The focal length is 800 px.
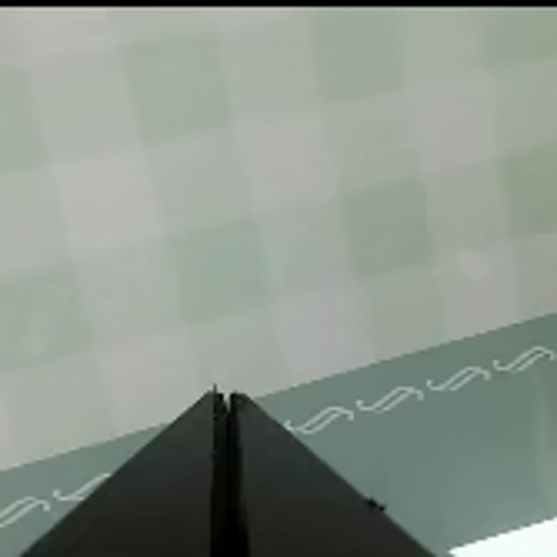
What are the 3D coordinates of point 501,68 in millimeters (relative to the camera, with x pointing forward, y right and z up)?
(367, 100, 94)

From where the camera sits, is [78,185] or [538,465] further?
[538,465]

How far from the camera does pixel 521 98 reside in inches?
14.61

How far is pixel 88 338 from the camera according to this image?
32.9 centimetres

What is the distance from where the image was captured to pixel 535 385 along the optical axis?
39.0cm

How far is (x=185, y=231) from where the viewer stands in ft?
1.102

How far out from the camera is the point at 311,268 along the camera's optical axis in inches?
13.90

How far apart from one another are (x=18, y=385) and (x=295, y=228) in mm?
134

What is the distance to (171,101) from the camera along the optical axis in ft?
1.077

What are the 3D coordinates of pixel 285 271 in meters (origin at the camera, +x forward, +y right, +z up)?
(0.350, 0.003, 0.003)

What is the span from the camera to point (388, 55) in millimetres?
351

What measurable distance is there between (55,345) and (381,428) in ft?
0.499

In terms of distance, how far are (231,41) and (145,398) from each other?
15.4cm

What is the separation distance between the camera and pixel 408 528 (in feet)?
1.242

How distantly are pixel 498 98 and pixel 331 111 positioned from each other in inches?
3.13

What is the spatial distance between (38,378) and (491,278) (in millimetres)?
209

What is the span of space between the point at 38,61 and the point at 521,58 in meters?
0.212

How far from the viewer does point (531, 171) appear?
1.235ft

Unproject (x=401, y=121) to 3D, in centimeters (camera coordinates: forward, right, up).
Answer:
(35.7, 5.4, 6.9)

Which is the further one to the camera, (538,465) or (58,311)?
(538,465)

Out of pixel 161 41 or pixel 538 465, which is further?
pixel 538 465
